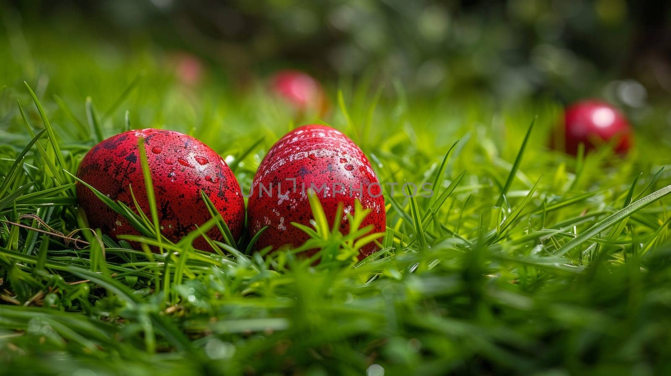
1. distance camera the blurred red egg at (593, 128)
(A) 717 millimeters
(B) 380 millimeters
(C) 201 millimeters
(B) 380 millimeters
2. Depth reading at the speckled red egg at (167, 180)?
(A) 107 millimeters
(B) 31 millimeters
(C) 199 millimeters
(D) 57 millimeters
(C) 199 millimeters
3. What distance is the dewy grass blade at (48, 127) from the camera at?
(A) 208 millimeters
(B) 322 millimeters
(C) 87 millimeters
(D) 135 millimeters
(A) 208 millimeters
4. For this photo, is point (307, 174) or point (511, 317) closer to the camera?
(A) point (511, 317)
(B) point (307, 174)
(A) point (511, 317)
5. Say whether point (228, 197) sits closer to the lens than point (552, 316) does.
(A) Yes
(B) No
(B) No
